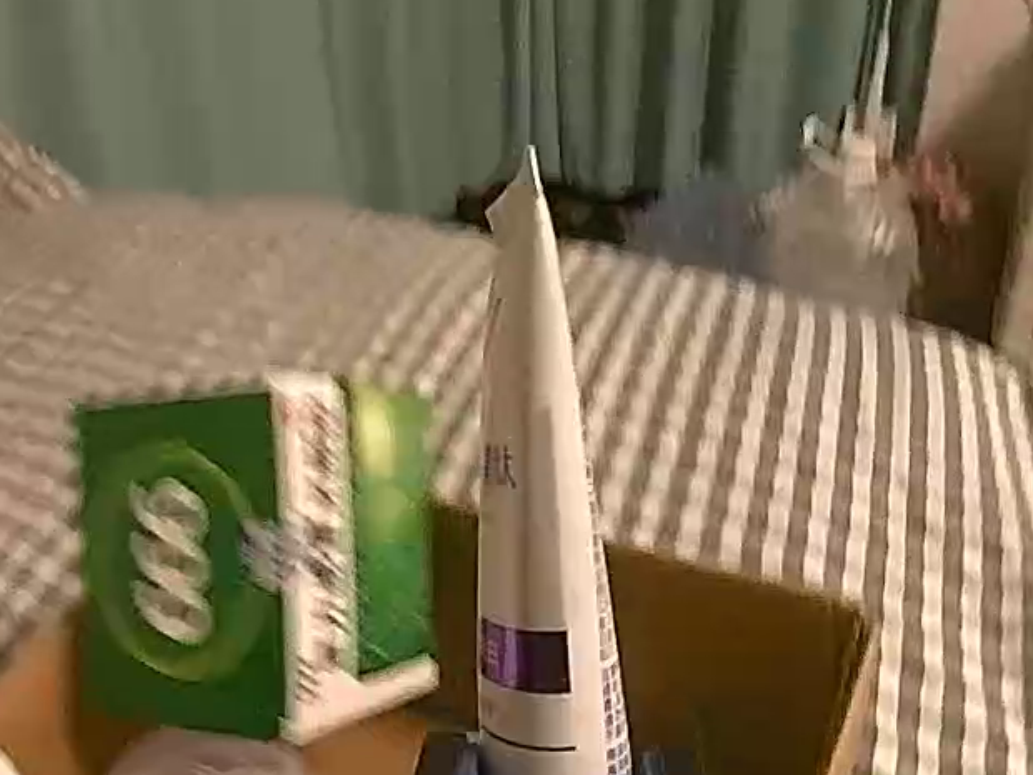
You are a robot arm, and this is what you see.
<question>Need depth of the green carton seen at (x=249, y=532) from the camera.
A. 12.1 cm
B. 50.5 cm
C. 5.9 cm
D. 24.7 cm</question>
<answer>D</answer>
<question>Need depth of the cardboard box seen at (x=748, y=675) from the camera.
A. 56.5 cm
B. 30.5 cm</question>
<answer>B</answer>
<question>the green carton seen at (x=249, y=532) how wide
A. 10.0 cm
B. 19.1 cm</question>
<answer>A</answer>
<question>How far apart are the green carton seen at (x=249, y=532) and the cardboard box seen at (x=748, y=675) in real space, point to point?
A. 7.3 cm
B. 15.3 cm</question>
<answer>B</answer>
